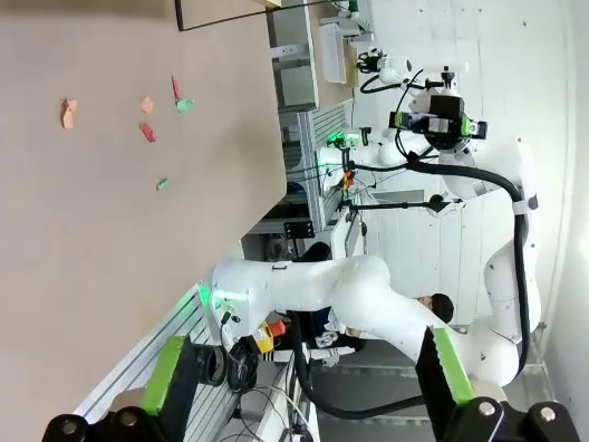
Q: In this picture, how far from the camera is the spot at (157, 156)?
A: Maybe 51.1 cm.
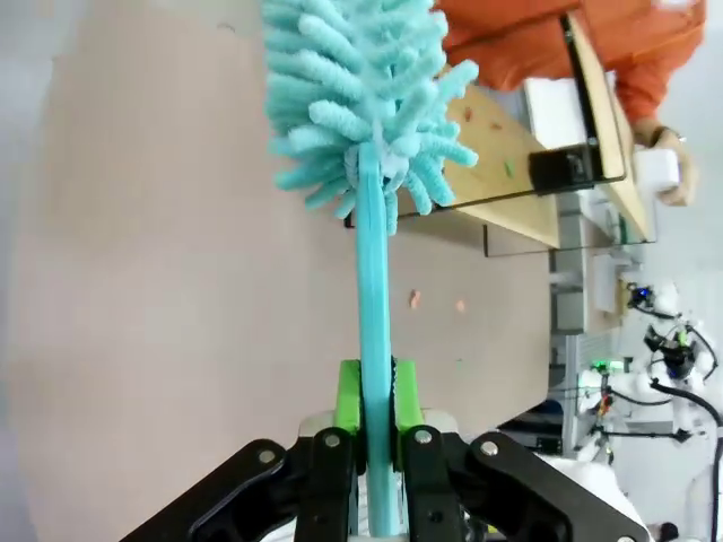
Q: In this picture, how far from the camera is the spot at (237, 262)?
A: Maybe 43.6 cm.
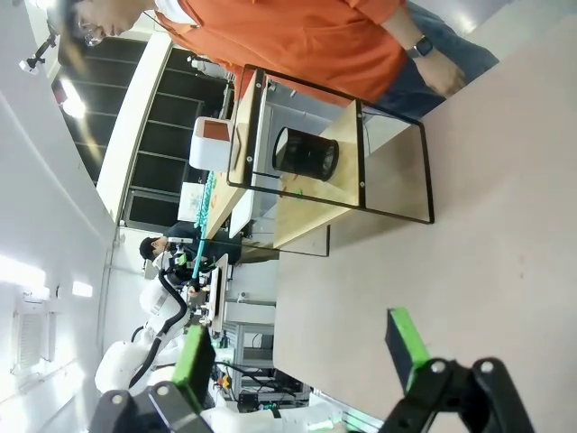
Q: In this picture, how far from the camera is the spot at (513, 90)?
A: Maybe 38.1 cm.
